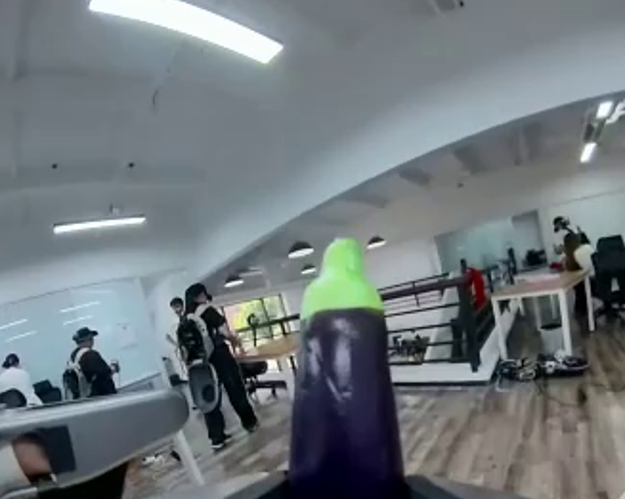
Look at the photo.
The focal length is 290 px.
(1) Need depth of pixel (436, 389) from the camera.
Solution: 2327 mm.
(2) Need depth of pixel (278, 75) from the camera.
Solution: 3384 mm.
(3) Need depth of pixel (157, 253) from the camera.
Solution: 5159 mm.
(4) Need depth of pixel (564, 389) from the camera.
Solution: 1531 mm.
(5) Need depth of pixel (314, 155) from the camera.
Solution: 3501 mm.
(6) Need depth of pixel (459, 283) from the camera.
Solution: 2422 mm.
